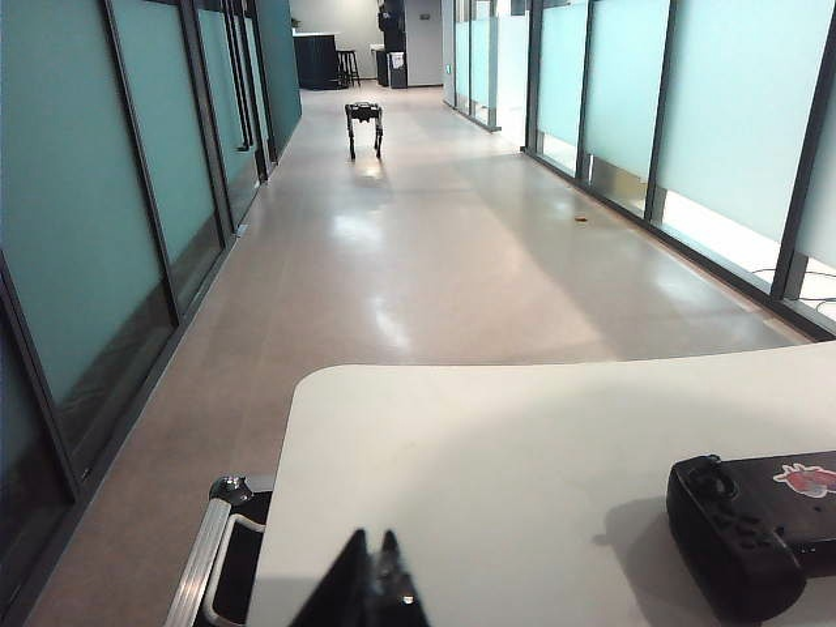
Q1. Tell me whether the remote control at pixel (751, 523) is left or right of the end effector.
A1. Right

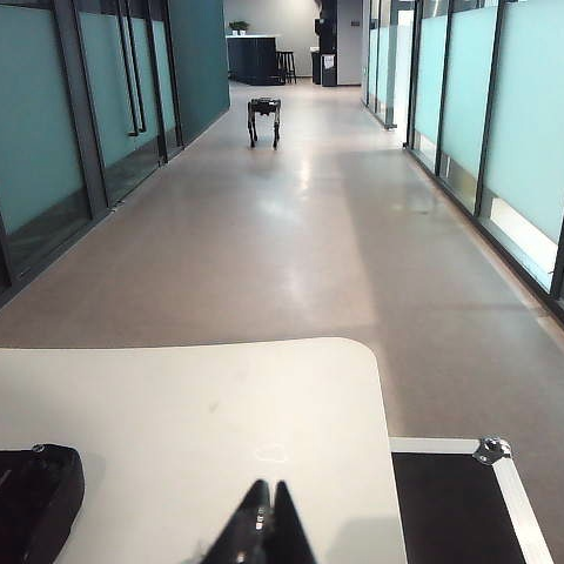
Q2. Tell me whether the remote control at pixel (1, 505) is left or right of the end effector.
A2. Left

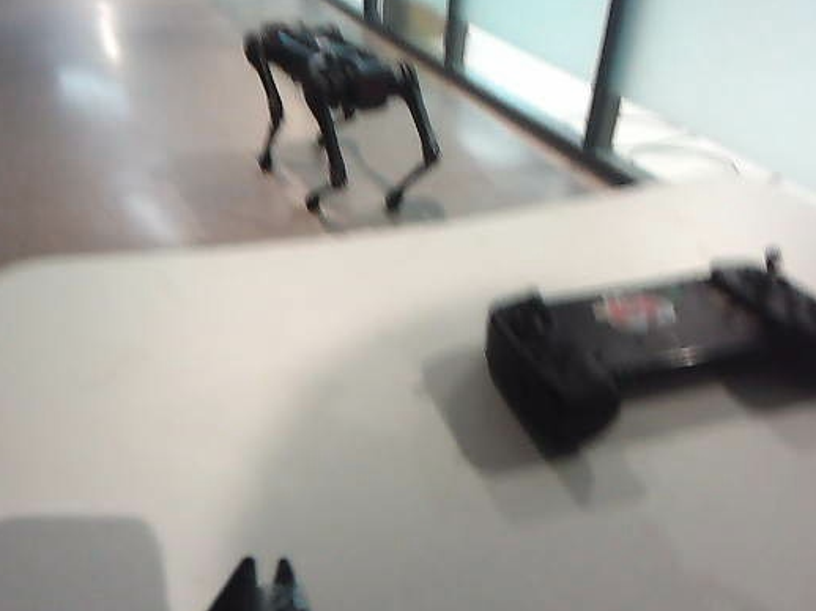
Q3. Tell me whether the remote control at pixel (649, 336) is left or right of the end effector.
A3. Right

